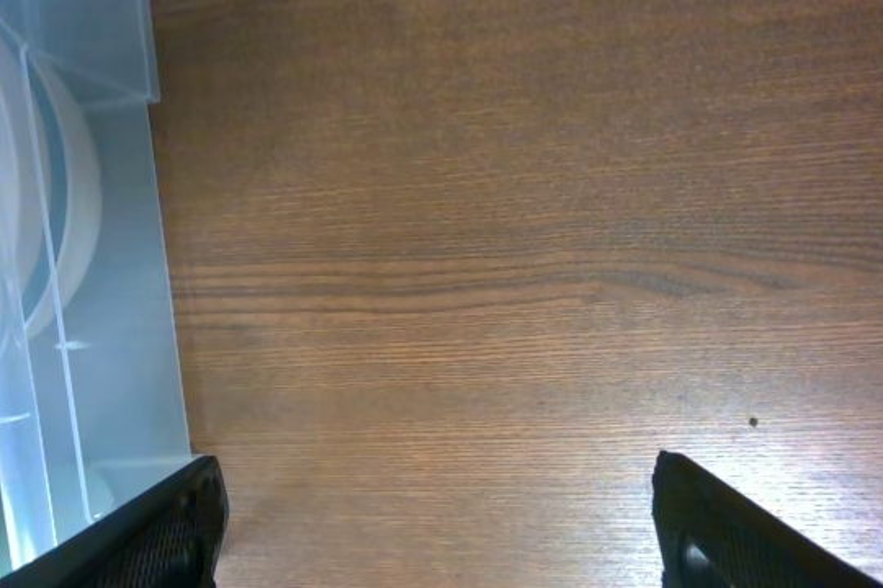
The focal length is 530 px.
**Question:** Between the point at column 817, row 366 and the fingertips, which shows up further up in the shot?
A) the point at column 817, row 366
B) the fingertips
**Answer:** A) the point at column 817, row 366

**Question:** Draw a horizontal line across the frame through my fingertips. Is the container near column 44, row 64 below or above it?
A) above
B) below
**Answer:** A) above

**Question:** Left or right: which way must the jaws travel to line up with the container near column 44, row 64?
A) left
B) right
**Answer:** A) left

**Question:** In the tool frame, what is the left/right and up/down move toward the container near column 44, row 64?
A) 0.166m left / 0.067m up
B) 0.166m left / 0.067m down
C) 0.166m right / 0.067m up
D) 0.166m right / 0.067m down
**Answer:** A) 0.166m left / 0.067m up

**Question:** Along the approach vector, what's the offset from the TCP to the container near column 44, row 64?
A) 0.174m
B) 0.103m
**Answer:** A) 0.174m

